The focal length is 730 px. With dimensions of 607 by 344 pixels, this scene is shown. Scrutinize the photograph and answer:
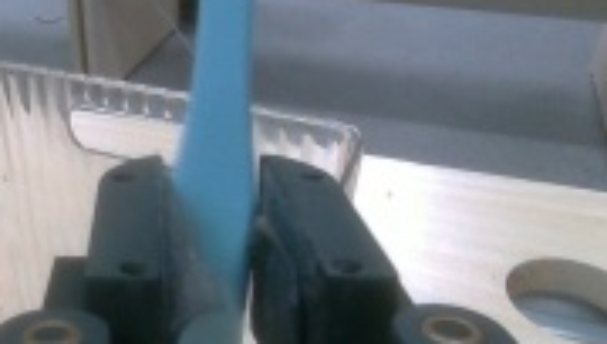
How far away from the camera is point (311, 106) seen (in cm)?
185.6

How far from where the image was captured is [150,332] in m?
0.075

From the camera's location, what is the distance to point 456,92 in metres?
1.958

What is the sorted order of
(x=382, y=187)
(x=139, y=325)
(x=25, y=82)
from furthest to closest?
(x=382, y=187) → (x=25, y=82) → (x=139, y=325)

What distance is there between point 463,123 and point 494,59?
0.397m

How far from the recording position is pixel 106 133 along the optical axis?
193mm

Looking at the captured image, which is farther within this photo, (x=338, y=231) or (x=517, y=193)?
(x=517, y=193)

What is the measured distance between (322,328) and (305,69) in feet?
6.471

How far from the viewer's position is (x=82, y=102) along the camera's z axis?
0.189 meters

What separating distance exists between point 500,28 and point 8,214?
2.263 m

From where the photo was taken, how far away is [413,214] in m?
0.357

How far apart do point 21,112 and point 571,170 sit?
1608mm

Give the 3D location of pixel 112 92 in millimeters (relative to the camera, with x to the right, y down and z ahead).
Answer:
(-50, -21, 185)

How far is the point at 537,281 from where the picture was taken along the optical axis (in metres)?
0.336

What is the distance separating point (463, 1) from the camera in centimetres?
145.6

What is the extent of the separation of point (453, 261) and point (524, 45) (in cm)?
200.5

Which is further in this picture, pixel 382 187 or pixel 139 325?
pixel 382 187

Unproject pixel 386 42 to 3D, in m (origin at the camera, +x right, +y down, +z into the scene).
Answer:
(0.224, -0.375, 2.215)

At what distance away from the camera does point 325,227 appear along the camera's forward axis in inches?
3.45

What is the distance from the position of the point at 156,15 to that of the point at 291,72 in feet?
1.316

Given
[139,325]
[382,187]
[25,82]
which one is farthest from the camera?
[382,187]

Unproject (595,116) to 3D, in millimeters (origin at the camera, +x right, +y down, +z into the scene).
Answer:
(659, -130, 1891)

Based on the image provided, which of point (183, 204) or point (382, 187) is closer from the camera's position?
point (183, 204)
